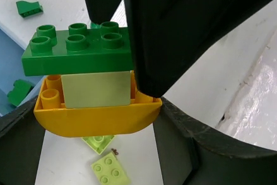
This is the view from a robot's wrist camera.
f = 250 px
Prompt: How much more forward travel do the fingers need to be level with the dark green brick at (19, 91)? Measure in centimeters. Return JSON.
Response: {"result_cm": 9.6}

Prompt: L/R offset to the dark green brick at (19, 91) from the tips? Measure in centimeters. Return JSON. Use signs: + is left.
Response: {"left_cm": 10.5}

